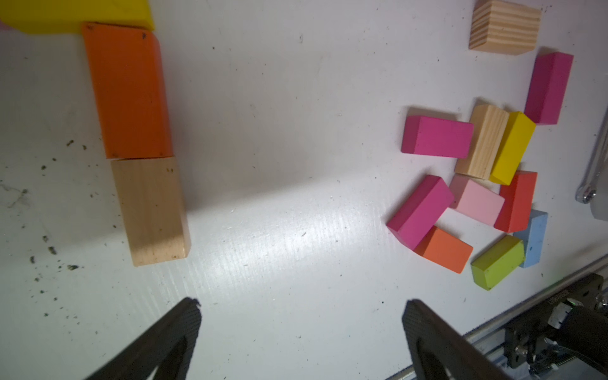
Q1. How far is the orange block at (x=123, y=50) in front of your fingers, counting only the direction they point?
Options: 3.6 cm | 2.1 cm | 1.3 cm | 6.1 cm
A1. 6.1 cm

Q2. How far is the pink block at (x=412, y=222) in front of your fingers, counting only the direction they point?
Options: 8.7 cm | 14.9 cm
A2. 8.7 cm

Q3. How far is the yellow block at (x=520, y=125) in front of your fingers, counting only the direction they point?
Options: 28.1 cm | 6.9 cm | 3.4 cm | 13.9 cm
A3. 13.9 cm

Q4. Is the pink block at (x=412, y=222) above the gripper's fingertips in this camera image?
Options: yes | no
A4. yes

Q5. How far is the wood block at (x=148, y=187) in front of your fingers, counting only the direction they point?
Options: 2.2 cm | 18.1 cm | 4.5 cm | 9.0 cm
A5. 4.5 cm

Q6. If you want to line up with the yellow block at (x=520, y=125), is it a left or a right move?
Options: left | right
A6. right

